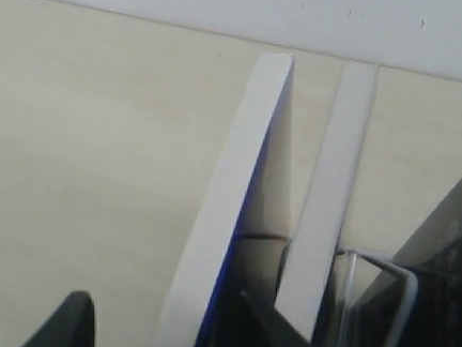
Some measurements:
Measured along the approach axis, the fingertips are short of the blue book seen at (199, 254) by 3cm.
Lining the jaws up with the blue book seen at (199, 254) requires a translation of 1cm right and 0cm up.
